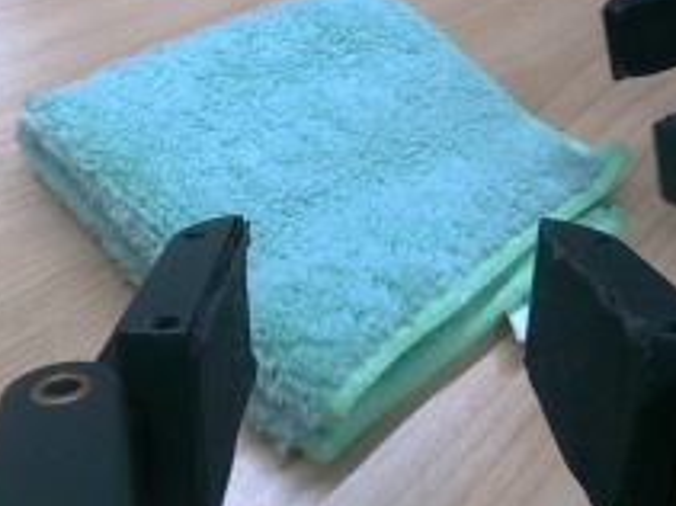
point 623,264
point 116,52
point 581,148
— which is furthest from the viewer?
point 116,52

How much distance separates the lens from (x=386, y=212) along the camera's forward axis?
171 millimetres

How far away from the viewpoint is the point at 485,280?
0.163 m

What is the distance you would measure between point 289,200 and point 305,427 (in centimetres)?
5.6

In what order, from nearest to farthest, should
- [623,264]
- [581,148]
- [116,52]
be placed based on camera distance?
[623,264] < [581,148] < [116,52]

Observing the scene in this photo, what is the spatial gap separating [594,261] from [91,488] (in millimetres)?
66

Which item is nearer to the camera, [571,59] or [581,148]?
[581,148]

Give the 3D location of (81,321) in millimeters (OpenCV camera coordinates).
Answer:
(-61, 17, 167)

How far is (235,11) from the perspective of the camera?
255mm

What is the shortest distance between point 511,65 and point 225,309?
0.200 m

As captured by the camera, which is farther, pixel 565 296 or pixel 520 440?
pixel 520 440

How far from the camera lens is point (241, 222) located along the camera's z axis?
108 millimetres

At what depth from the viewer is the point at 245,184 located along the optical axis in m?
0.171

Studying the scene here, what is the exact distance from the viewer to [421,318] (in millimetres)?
150

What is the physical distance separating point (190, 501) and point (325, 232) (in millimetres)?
90

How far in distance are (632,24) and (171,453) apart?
0.163 meters

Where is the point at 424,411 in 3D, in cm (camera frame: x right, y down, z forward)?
(2.1, 3.8, 16.4)

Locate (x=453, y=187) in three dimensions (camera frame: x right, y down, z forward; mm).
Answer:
(30, -17, 182)

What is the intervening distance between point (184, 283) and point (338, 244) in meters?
0.077

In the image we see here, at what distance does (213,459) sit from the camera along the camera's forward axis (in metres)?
0.084

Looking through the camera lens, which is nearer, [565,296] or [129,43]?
[565,296]

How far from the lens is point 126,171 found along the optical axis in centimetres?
16.7

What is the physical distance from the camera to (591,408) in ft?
0.281
